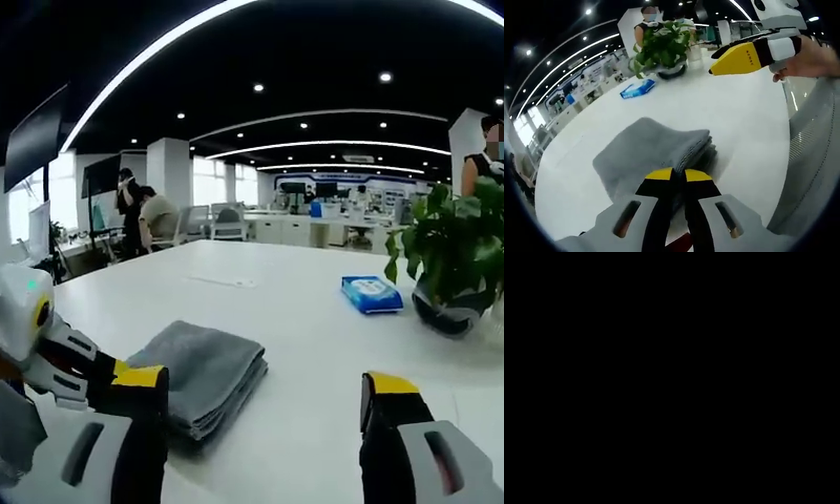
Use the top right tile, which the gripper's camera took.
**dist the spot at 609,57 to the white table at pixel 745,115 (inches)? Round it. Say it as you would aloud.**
two hundred forty-nine inches

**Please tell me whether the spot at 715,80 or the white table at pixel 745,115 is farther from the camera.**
the spot at 715,80

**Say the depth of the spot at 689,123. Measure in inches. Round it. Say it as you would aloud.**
ten inches

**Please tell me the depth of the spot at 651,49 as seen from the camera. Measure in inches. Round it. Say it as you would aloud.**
eighteen inches

